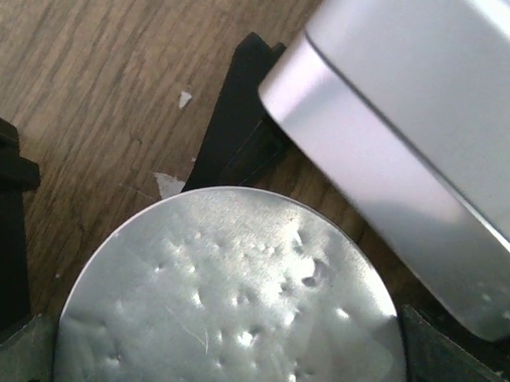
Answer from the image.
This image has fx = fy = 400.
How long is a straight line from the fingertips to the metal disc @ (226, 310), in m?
0.008 m
